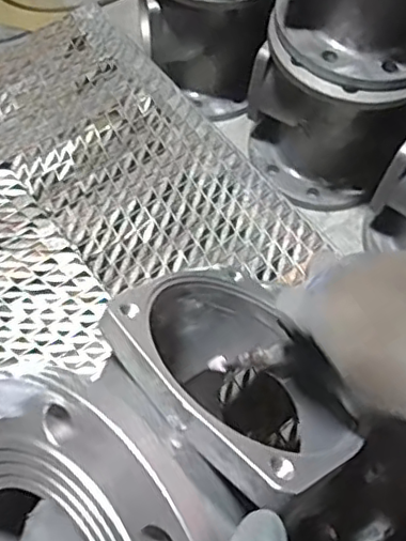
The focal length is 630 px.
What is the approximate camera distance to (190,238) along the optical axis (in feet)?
2.267

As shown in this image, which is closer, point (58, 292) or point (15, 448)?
point (15, 448)

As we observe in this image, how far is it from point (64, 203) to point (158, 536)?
1.572 feet

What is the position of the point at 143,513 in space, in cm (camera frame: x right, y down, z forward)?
(-2.5, 10.0, 27.5)

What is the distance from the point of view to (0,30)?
1.046 metres

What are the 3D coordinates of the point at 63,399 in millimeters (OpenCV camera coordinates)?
(-64, 58, 293)

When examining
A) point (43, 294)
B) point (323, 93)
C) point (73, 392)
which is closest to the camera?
point (73, 392)

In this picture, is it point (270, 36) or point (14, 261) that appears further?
point (270, 36)

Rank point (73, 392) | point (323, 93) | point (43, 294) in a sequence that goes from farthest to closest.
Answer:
point (323, 93), point (43, 294), point (73, 392)

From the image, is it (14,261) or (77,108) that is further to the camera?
(77,108)

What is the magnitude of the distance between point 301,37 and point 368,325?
50.4 cm

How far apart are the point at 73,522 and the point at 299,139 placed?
69.7cm

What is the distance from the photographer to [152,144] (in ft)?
2.428

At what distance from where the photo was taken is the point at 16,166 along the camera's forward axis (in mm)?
712

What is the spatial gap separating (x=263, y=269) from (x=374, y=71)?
26.1cm

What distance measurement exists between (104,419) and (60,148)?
1.675 feet

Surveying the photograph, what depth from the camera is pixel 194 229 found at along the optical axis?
69.7cm

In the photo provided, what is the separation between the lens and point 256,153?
3.165ft

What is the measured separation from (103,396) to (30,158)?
0.492 metres

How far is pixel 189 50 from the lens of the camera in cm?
91.8

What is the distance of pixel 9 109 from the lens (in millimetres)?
746

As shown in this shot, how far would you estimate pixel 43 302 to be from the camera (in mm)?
642

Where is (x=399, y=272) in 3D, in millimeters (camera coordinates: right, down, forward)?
(101, 0, 333)
